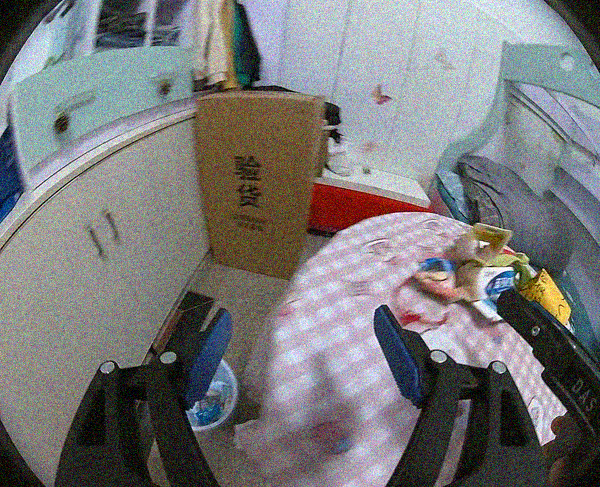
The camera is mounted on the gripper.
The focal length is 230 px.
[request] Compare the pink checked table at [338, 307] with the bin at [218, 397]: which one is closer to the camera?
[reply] The pink checked table is closer to the camera.
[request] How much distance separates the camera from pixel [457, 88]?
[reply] Roughly 90.3 cm from the viewpoint.
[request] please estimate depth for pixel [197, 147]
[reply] Approximately 78.7 cm.
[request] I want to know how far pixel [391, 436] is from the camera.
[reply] 12.5 cm from the camera.
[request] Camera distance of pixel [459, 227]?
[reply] It's about 36.9 cm away.
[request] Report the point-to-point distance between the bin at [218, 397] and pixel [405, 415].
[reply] They're about 73.8 cm apart.
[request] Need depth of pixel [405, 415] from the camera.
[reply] 13.8 cm.
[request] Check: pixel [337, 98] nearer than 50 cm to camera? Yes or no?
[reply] no
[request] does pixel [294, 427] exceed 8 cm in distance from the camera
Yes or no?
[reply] yes
